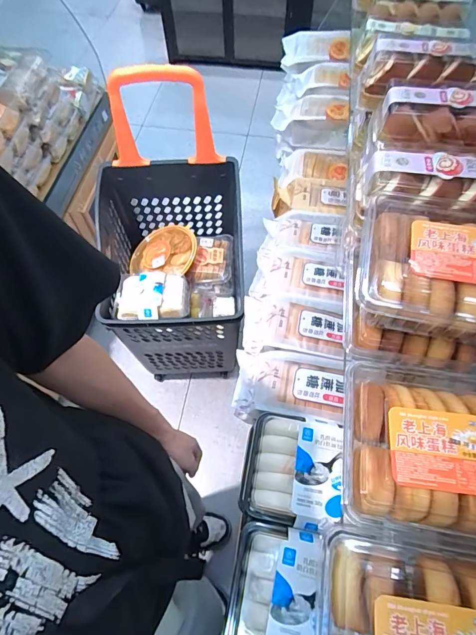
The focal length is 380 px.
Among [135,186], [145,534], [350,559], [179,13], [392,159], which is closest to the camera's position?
[350,559]

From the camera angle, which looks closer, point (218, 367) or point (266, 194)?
point (218, 367)

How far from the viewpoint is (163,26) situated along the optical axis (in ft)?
6.99

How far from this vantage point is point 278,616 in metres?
0.47

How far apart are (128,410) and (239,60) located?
7.394 feet

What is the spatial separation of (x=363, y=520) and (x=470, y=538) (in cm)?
8.3

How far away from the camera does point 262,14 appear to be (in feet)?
6.03

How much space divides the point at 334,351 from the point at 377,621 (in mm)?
412

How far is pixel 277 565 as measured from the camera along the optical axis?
496 millimetres

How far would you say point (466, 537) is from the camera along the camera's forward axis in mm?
307

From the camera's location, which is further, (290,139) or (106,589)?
(290,139)

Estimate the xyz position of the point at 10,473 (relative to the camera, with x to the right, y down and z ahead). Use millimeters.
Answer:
(-136, 93, 225)

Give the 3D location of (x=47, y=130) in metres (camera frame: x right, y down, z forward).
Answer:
(-0.540, -0.531, 1.067)

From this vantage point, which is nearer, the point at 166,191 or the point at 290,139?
the point at 290,139

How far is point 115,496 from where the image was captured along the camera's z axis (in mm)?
357

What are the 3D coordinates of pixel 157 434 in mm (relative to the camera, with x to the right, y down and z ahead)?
(-112, 162, 524)

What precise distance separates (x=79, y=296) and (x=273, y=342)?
1.306 ft

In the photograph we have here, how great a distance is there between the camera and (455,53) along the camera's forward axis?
510mm

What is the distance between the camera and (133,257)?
3.708ft

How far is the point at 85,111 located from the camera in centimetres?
117.2

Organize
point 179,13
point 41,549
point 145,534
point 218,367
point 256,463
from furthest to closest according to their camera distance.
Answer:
point 179,13 → point 218,367 → point 256,463 → point 145,534 → point 41,549

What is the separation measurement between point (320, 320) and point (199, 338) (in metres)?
0.45

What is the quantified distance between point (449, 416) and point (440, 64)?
1.570ft
